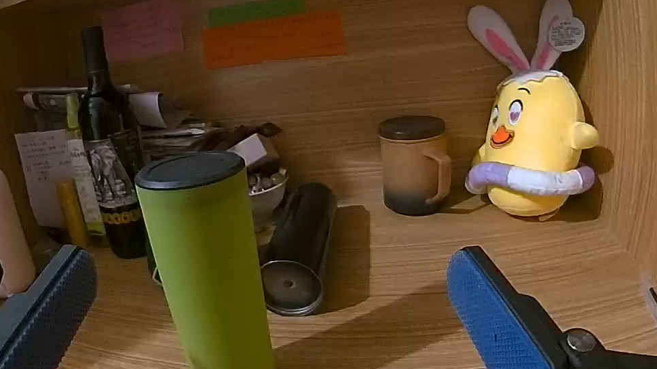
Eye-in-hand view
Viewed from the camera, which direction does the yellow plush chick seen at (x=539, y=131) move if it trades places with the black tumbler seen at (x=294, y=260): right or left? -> Left
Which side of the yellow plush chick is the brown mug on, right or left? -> Left
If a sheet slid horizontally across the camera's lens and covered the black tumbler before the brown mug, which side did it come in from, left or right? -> Left
